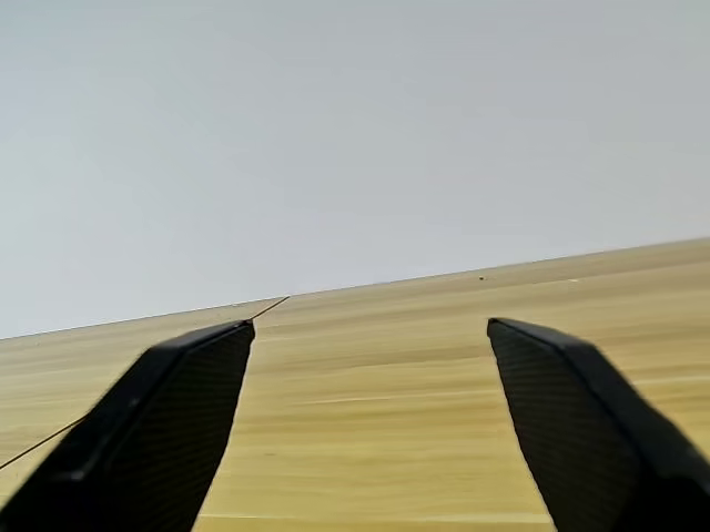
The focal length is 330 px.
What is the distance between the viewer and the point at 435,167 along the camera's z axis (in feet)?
1.712

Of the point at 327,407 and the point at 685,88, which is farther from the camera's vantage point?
the point at 685,88

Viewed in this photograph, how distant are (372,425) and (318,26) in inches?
21.09

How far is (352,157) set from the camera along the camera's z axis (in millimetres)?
532

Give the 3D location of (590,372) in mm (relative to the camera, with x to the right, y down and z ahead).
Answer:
(42, 15, 61)

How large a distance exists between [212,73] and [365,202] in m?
0.305

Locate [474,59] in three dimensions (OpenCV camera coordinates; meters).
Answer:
(0.160, -0.319, 0.469)

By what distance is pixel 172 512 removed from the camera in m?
0.061

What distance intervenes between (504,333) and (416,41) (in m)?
0.524

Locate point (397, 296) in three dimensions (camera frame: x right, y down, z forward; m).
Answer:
(0.059, 0.014, 0.515)

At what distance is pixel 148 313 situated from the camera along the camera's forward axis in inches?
26.41

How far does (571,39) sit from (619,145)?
15.9 cm

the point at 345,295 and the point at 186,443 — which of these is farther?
the point at 345,295

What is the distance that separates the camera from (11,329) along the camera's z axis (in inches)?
28.36

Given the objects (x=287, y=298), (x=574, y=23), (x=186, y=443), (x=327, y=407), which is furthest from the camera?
(x=287, y=298)

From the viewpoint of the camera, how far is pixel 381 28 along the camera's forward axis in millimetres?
473

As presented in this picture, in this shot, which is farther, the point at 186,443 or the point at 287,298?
the point at 287,298

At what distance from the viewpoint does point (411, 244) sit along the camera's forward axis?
56.4 cm

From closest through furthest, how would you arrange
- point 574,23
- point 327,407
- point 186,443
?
point 186,443
point 327,407
point 574,23

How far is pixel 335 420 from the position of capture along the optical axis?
0.847ft

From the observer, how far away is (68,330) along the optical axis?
689 millimetres

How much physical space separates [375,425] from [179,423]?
0.201 metres

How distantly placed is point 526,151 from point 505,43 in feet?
0.476
